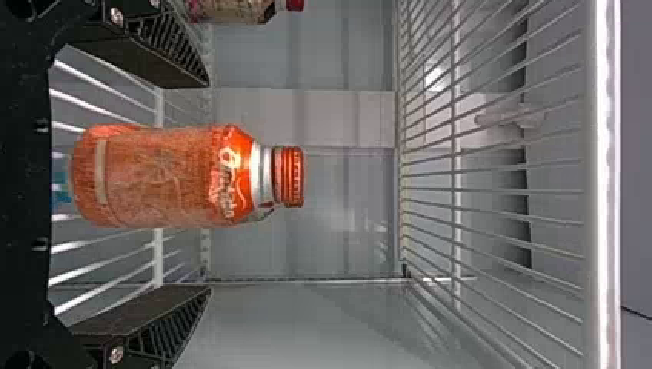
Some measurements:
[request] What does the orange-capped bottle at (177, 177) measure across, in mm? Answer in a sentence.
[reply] For the orange-capped bottle at (177, 177), the width is 58 mm.
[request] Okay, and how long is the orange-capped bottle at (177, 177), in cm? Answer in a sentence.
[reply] The actual length of the orange-capped bottle at (177, 177) is close to 12.8 cm.
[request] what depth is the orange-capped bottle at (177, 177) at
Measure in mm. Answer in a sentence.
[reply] Along the camera's viewing axis, the orange-capped bottle at (177, 177) is 184 mm out.
